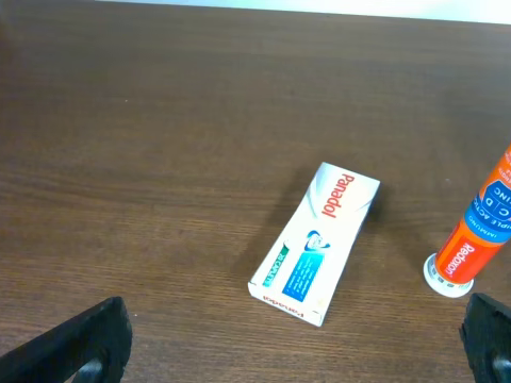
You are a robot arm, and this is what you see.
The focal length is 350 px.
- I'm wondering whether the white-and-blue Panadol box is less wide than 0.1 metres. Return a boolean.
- True
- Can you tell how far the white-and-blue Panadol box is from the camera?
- 0.216 metres.
